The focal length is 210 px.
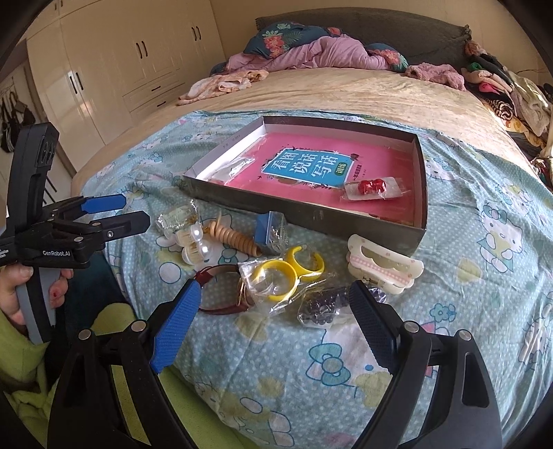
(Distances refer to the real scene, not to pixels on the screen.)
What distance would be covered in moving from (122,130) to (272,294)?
2312mm

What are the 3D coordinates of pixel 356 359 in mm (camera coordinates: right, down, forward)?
(64, 103, 134)

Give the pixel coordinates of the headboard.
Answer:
(397, 30)

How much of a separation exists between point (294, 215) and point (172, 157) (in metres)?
0.371

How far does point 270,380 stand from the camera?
5.42 inches

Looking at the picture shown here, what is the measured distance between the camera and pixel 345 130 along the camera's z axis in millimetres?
331

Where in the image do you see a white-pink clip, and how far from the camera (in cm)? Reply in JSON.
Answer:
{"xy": [383, 264], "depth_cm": 16.4}

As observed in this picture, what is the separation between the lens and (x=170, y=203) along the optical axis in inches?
11.85

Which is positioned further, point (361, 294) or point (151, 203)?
point (151, 203)

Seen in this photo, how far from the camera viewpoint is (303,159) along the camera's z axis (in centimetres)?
30.8

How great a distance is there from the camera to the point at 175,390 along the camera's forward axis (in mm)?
171

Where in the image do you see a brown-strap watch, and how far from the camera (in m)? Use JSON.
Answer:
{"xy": [221, 303], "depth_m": 0.188}

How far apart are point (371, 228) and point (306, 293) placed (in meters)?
0.080

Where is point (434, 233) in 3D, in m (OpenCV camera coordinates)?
(0.176, 0.007, 0.186)

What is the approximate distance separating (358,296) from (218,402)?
16.9 cm

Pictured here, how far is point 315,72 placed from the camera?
99.2 cm

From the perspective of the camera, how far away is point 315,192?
0.839 feet

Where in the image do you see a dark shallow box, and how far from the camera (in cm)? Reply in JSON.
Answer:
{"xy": [311, 221], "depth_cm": 20.9}

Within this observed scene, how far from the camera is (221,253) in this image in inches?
9.06

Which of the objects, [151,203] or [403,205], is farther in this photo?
[151,203]

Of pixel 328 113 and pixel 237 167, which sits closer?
pixel 237 167
